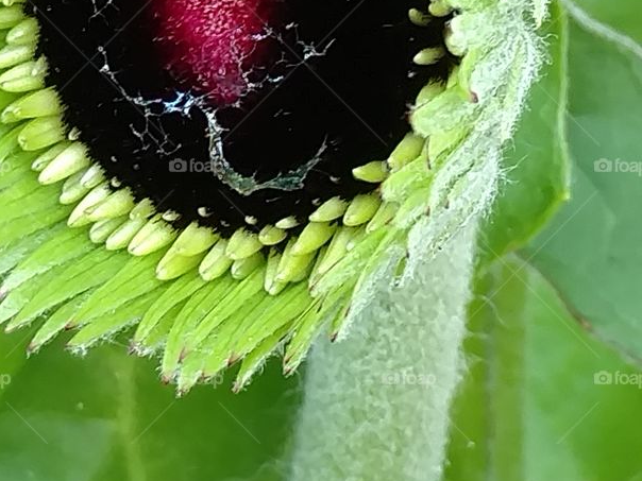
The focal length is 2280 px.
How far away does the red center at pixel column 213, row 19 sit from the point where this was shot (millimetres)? 124 mm
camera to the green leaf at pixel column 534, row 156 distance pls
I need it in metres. 0.134 m
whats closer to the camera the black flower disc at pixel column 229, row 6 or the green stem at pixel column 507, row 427 the black flower disc
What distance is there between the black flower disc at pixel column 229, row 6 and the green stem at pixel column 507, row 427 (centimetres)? 5.6 cm
